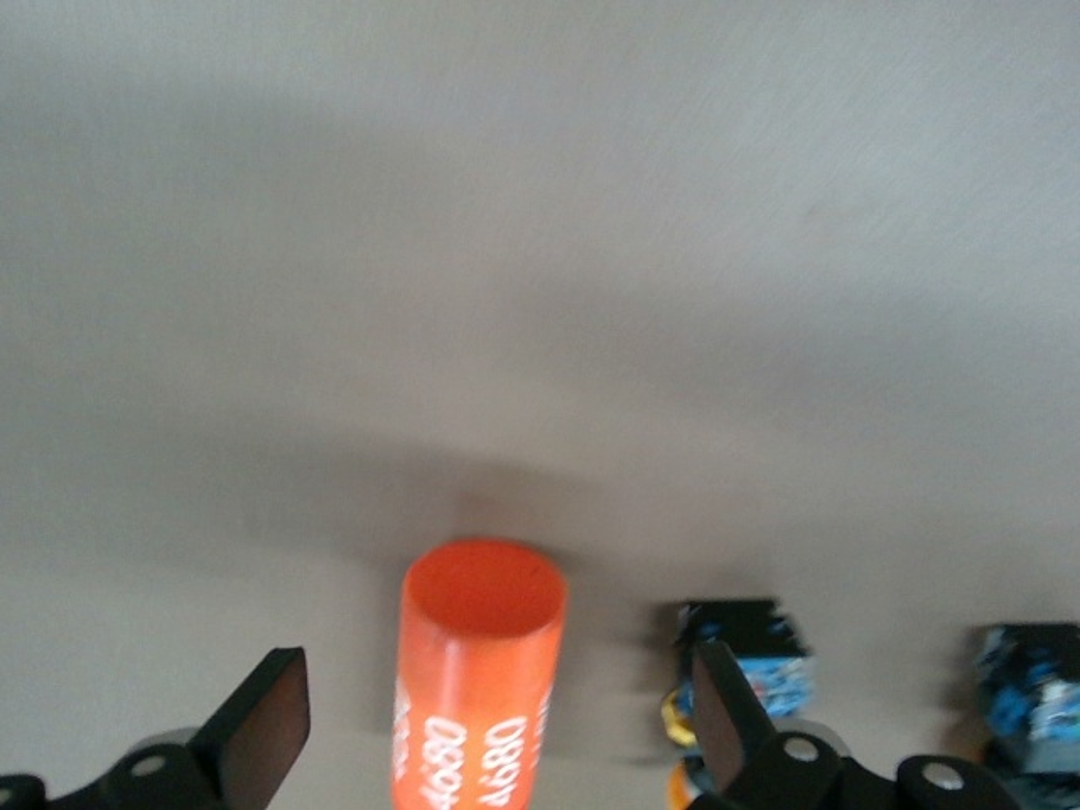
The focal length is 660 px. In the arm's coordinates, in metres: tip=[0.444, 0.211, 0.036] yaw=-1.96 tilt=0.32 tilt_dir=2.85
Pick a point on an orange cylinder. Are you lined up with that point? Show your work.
Orange cylinder: pixel (481, 598)
Going straight down, the gripper lands at: (504, 648)
Gap right in the image ≈ -0.006 m
Gap up in the image ≈ 0.005 m
Image right, in the arm's axes = (cos(yaw), sin(yaw)) = (cos(-1.96), sin(-1.96)) = (-0.379, -0.925)
Image up, in the arm's axes = (-sin(yaw), cos(yaw)) = (0.925, -0.379)
Move = gap right * image right + gap up * image up = -0.006 * (-0.379, -0.925) + 0.005 * (0.925, -0.379) = (0.007, 0.004) m
Target = tip + move = (0.444, 0.211) + (0.007, 0.004) = (0.451, 0.215) m
Length of the move = sqrt(0.007^2 + 0.004^2) = 0.008 m
Lined up (within 0.02 m)? 0.008 < 0.02, so yes
